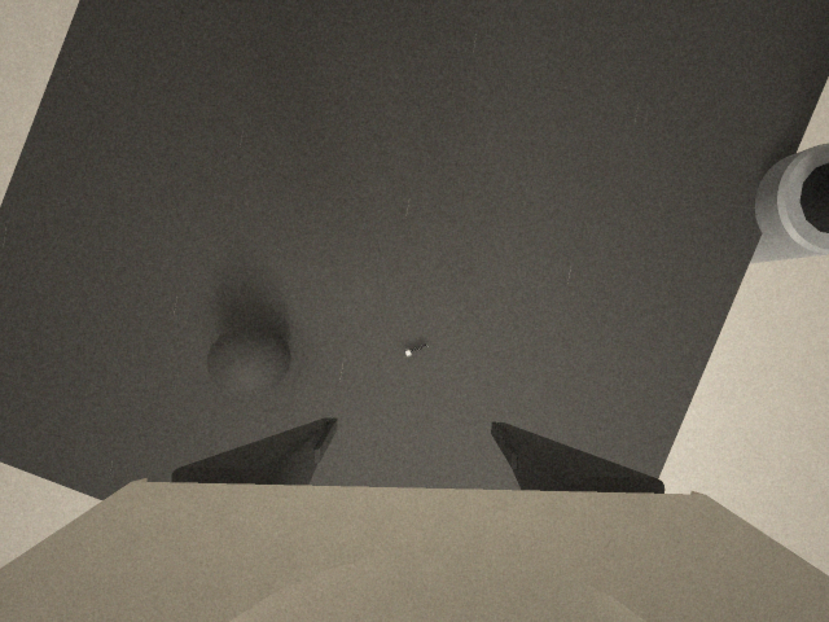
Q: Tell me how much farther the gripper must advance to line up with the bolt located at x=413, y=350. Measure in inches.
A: ~4.5 in
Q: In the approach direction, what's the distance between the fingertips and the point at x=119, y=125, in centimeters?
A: ~12.3 cm
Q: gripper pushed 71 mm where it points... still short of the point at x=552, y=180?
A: yes
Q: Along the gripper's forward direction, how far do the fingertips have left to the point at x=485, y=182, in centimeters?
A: ~12.2 cm
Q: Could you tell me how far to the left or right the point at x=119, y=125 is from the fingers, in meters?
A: left 0.242 m
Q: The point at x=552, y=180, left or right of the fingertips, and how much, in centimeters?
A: right 12.0 cm
